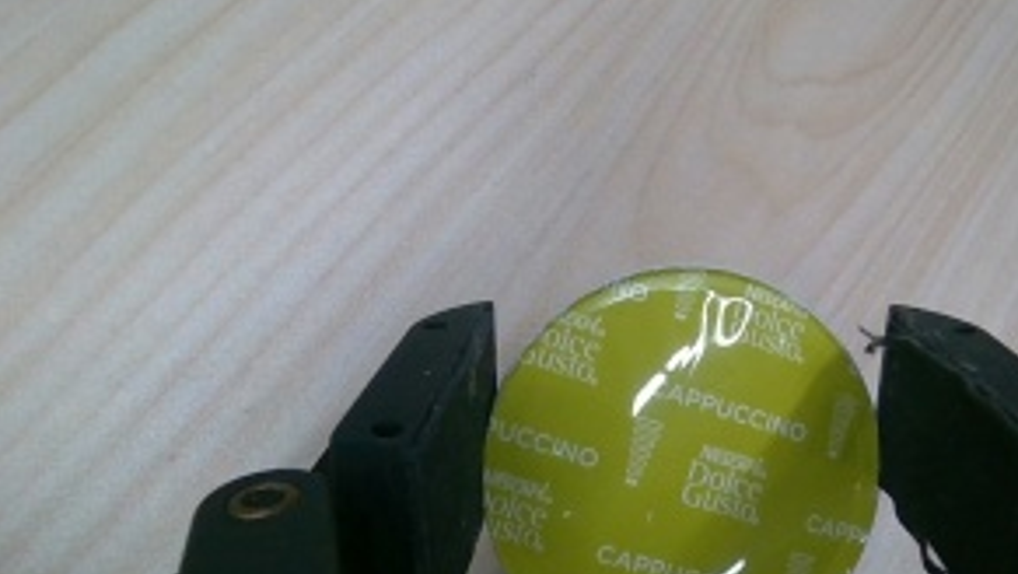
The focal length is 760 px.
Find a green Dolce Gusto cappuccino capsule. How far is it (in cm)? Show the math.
Location: (683, 435)
Edge pixels: (488, 472), (876, 472)
Size in pixels = 876 − 488 = 388 px
Actual size ≈ 4.5 cm
Depth = focal length × actual size ÷ size in pixels = 760 × 4.5 ÷ 388 = 8.8 cm
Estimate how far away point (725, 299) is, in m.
0.088
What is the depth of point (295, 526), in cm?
6.3
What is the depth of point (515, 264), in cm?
14.5
